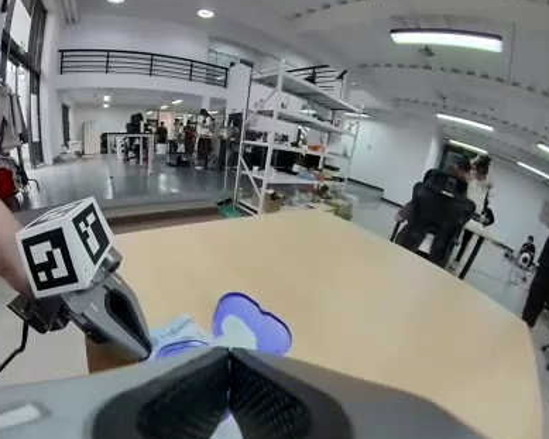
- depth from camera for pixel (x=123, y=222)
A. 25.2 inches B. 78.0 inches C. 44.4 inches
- B
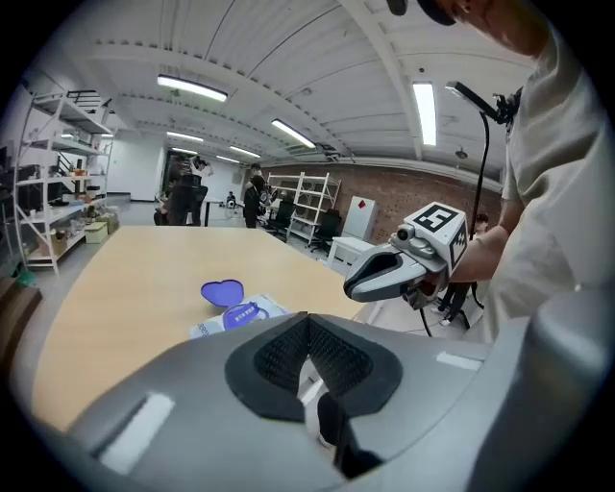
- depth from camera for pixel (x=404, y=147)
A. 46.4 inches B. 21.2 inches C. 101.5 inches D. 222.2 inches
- C
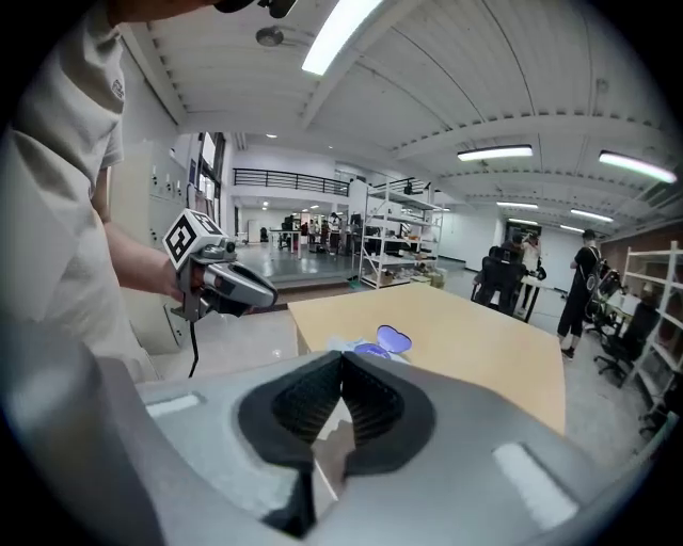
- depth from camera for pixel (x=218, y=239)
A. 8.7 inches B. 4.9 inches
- A
